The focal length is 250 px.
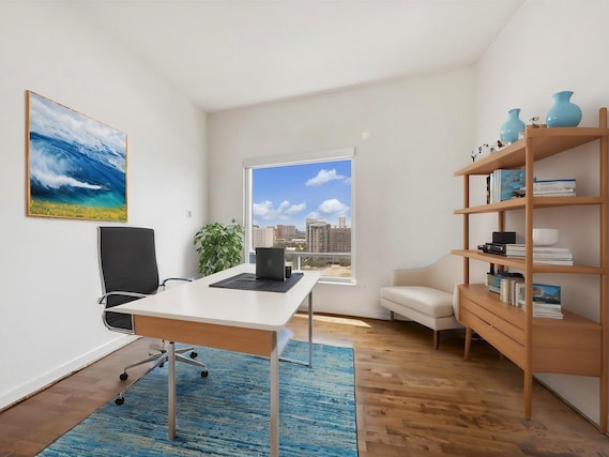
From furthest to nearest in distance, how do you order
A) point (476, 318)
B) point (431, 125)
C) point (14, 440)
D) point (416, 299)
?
point (431, 125) > point (416, 299) > point (476, 318) > point (14, 440)

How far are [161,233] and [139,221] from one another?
0.34 m

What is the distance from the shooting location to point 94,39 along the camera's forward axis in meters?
2.07

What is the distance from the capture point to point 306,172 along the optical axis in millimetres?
3549

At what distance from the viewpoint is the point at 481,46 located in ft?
8.47

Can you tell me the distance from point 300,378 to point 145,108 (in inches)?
121

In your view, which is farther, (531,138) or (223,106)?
(223,106)

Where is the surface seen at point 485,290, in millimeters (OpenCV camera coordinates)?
(1537, 529, 2216)

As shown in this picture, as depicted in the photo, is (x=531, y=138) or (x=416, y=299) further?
(x=416, y=299)

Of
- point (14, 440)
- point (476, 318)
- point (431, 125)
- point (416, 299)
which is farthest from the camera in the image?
point (431, 125)

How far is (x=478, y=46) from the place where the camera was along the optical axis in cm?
258

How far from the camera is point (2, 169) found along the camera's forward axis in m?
1.48

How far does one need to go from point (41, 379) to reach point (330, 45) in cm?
364

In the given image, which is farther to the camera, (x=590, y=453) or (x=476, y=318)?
(x=476, y=318)

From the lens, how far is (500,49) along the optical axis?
2.42 meters

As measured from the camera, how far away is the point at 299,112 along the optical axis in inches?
135

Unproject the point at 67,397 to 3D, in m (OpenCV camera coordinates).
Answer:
(-1.62, 1.15, 1.61)

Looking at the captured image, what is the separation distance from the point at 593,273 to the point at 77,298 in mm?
3541

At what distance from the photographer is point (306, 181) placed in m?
3.56

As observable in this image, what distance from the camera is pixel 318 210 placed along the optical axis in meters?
3.53

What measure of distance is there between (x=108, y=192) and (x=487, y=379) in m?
3.54

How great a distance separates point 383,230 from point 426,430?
2.10 meters

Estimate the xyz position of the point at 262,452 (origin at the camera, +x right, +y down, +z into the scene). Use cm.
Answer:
(-22, 114, 126)
